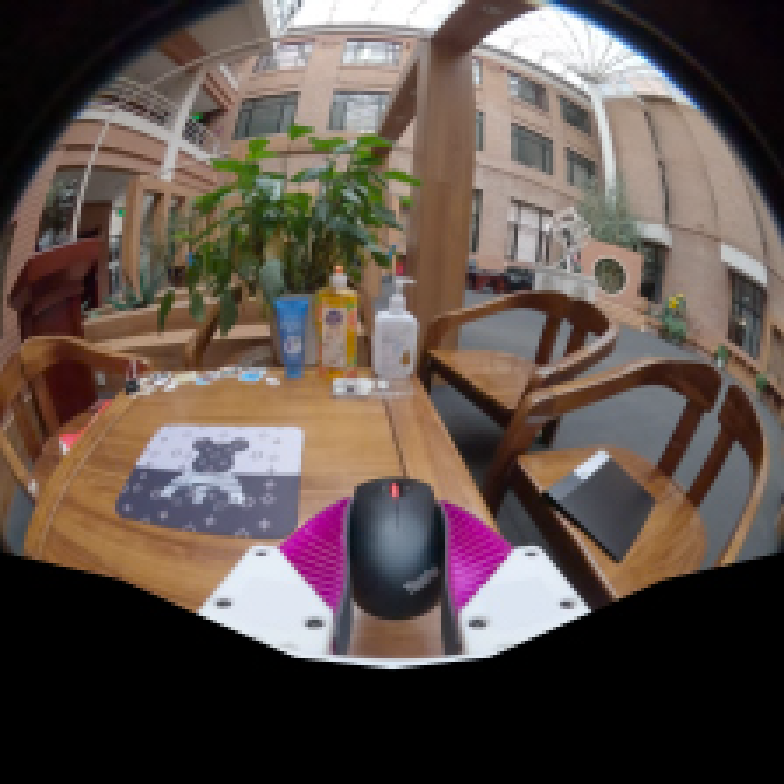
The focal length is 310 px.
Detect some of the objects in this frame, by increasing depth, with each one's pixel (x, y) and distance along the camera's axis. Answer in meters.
mouse pad: [215, 481], 0.321 m
black notebook: [600, 495], 0.531 m
yellow soap bottle: [334, 306], 0.551 m
blue tube: [292, 313], 0.559 m
white pump bottle: [393, 348], 0.605 m
wooden chair: [495, 383], 1.073 m
white geometric sculpture: [572, 232], 4.708 m
green potted plant: [610, 218], 5.353 m

